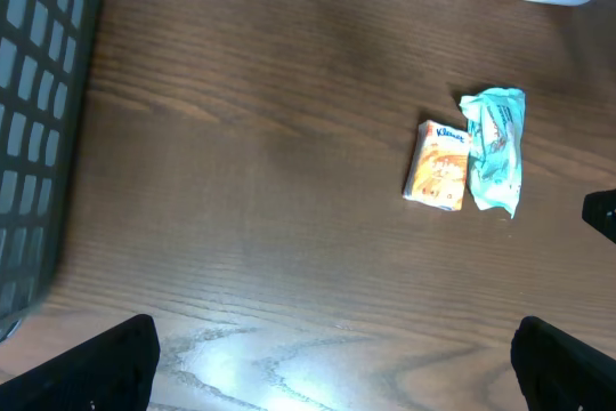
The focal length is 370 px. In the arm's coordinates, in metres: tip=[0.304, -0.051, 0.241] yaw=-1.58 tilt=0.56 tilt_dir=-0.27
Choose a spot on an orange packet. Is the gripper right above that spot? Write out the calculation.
Orange packet: at (437, 176)
Spot straight below the gripper: (290, 264)
Gap right in the image ≈ 0.128 m
Gap up in the image ≈ 0.081 m
Image right, in the arm's axes = (cos(yaw), sin(yaw)) = (cos(-1.58), sin(-1.58)) = (-0.009, -1.000)
Image up, in the arm's axes = (-sin(yaw), cos(yaw)) = (1.000, -0.009)
Move = gap right · image right + gap up · image up = 0.128 · (-0.009, -1.000) + 0.081 · (1.000, -0.009) = (0.080, -0.129) m
Goal = tip + move = (0.304, -0.051) + (0.080, -0.129) = (0.384, -0.180) m
Length of the move = √(0.080² + (-0.129)²) = 0.152 m
Lined up (within 0.02 m)? 0.152 ≥ 0.02, so no
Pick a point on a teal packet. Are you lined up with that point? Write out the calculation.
Teal packet: at (493, 109)
Spot straight below the gripper: (290, 264)
Gap right in the image ≈ 0.180 m
Gap up in the image ≈ 0.145 m
Image right, in the arm's axes = (cos(yaw), sin(yaw)) = (cos(-1.58), sin(-1.58)) = (-0.009, -1.000)
Image up, in the arm's axes = (-sin(yaw), cos(yaw)) = (1.000, -0.009)
Move = gap right · image right + gap up · image up = 0.180 · (-0.009, -1.000) + 0.145 · (1.000, -0.009) = (0.143, -0.181) m
Goal = tip + move = (0.304, -0.051) + (0.143, -0.181) = (0.447, -0.232) m
Length of the move = √(0.143² + (-0.181)²) = 0.231 m
Lined up (within 0.02 m)? 0.231 ≥ 0.02, so no
